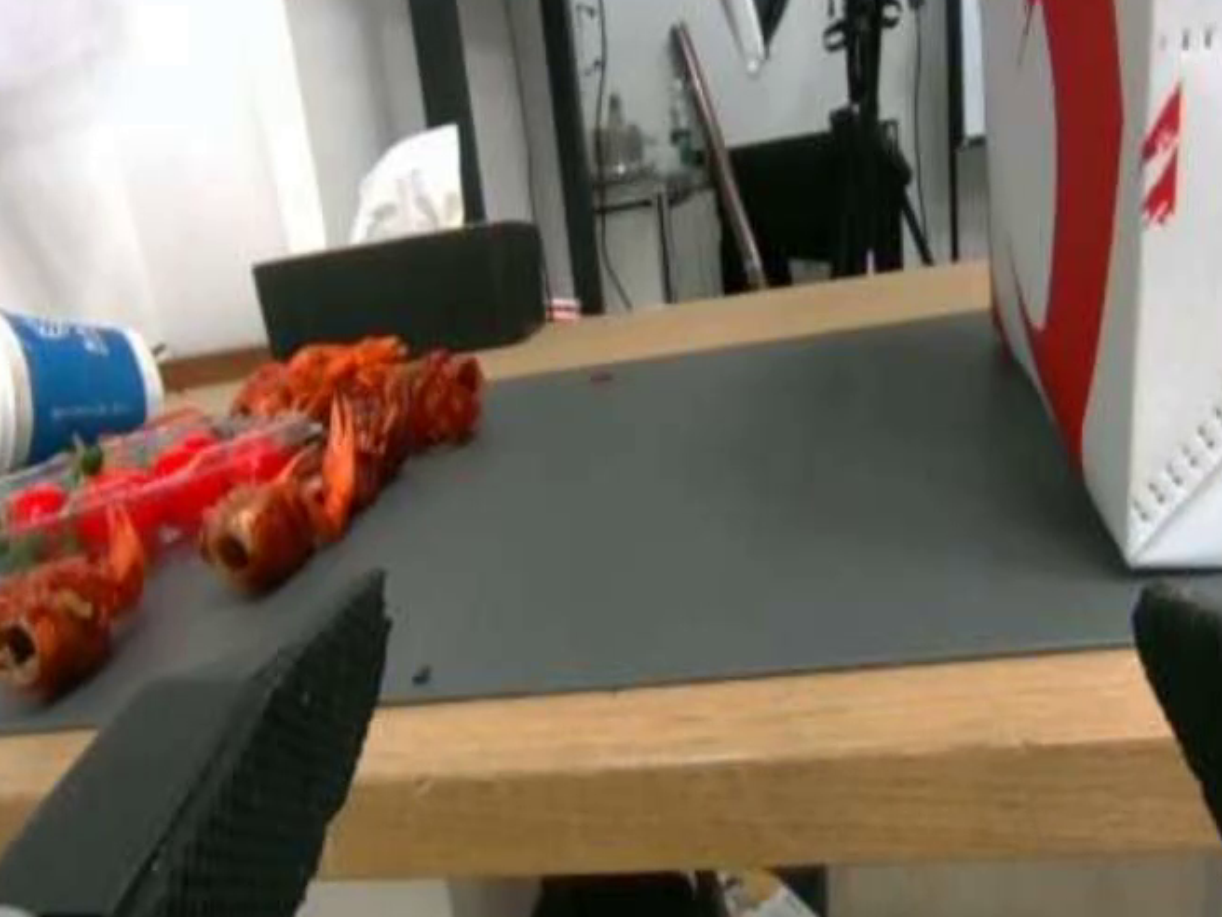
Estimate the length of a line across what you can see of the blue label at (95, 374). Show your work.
Real size: about 7.3 cm
Edge pixels: (29, 385), (138, 368)
Apparent size = sqrt((138 - 29)^2 + (385 - 368)^2) = 110 px
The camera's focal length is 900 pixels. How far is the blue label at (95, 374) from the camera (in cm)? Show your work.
Depth = focal length * real size / apparent size = 900 * 7.3 / 110 = 59.7 cm
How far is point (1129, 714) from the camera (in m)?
0.198
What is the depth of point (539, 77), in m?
1.362
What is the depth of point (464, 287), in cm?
79.1
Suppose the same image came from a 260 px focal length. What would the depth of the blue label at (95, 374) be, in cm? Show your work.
Depth = focal length * real size / apparent size = 260 * 7.3 / 110 = 17.3 cm
